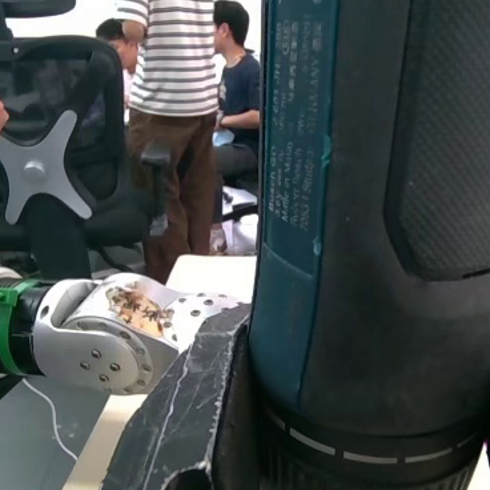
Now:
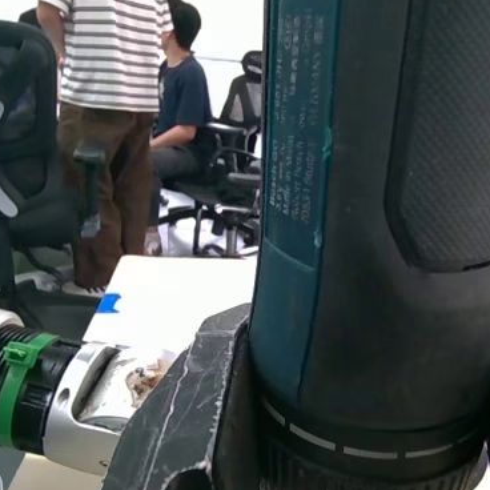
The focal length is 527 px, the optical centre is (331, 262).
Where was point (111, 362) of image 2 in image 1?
moved
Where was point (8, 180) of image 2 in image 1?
[83, 184]
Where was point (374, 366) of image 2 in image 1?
moved
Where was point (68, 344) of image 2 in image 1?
moved
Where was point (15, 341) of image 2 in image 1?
moved
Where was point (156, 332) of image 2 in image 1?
hidden
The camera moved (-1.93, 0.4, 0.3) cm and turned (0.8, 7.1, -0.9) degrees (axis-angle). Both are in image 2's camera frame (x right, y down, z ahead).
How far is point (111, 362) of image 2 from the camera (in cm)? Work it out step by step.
Match in image 1: it moved, so can't triangulate
Depth ≈ 25.6 cm
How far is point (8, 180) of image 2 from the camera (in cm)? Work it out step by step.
Match in image 1: (83, 184)
Lens distortion: too large to triangulate
Depth ≈ 132.4 cm
